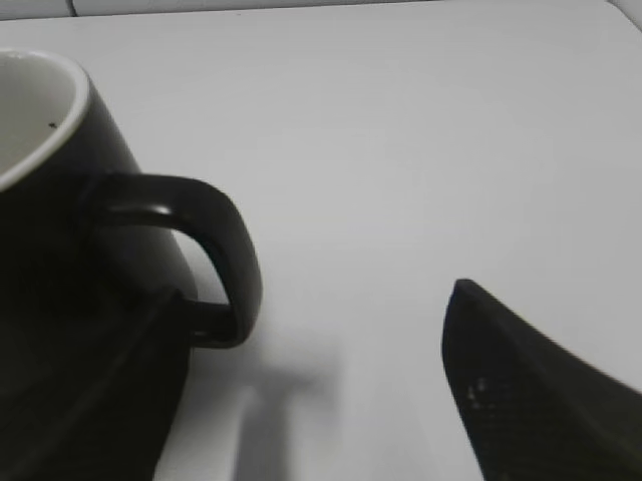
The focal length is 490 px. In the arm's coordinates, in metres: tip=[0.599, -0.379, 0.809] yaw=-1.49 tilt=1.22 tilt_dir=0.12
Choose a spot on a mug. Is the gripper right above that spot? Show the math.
Mug: at (50, 229)
Going straight down, the gripper lands at: (330, 403)
Offset right in the picture: about -0.050 m
Offset up in the picture: about 0.002 m
Picture right, in the arm's axes = (cos(yaw), sin(yaw)) = (cos(-1.49), sin(-1.49)) = (0.081, -0.997)
Picture up, in the arm's axes = (-sin(yaw), cos(yaw)) = (0.997, 0.081)
Move = offset right * picture right + offset up * picture up = -0.050 * (0.081, -0.997) + 0.002 * (0.997, 0.081) = (-0.002, 0.050) m
Target = tip + move = (0.599, -0.379) + (-0.002, 0.050) = (0.597, -0.329) m
Distance to move = sqrt((-0.002)^2 + 0.050^2) = 0.050 m
Lined up (within 0.02 m)? 0.050 >= 0.02, so no
